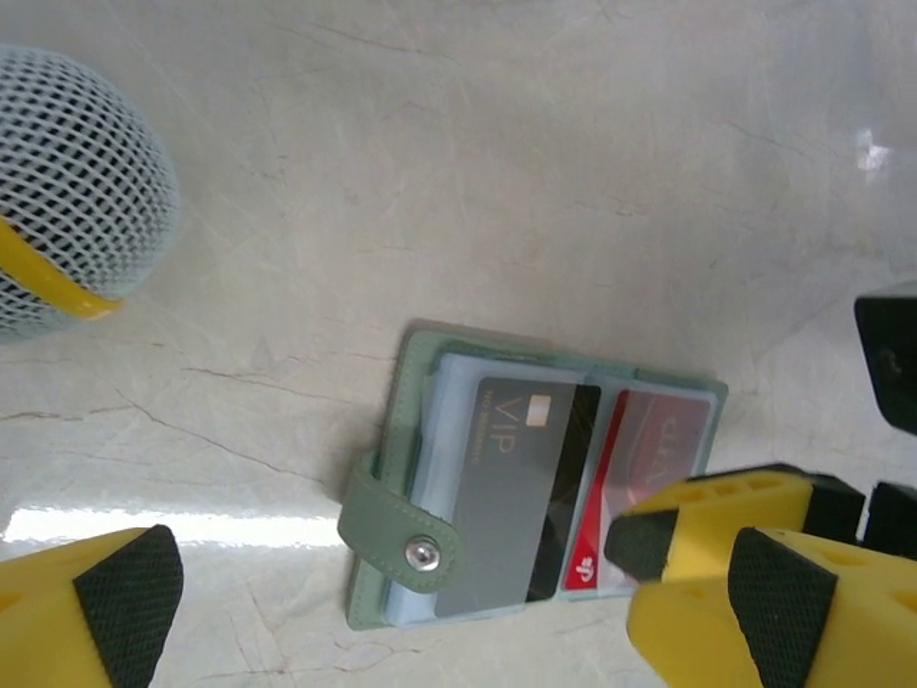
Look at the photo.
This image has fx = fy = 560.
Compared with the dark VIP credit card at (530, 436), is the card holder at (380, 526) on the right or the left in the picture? left
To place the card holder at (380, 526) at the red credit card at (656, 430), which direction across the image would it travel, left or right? right
